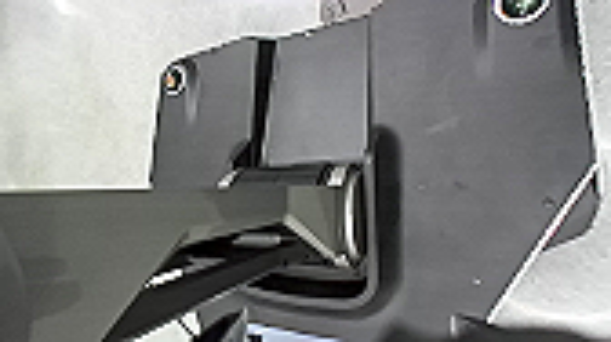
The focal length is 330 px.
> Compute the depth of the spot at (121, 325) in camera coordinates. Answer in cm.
Roughly 16.0 centimetres.
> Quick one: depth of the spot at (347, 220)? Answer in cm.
Roughly 34.7 centimetres.
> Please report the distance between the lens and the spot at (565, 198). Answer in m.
Roughly 0.333 metres.
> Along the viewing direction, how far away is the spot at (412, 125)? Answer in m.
Roughly 0.406 metres.
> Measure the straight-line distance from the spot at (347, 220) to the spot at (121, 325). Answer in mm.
Roughly 231 millimetres.
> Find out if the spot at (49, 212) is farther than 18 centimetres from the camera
Nope.
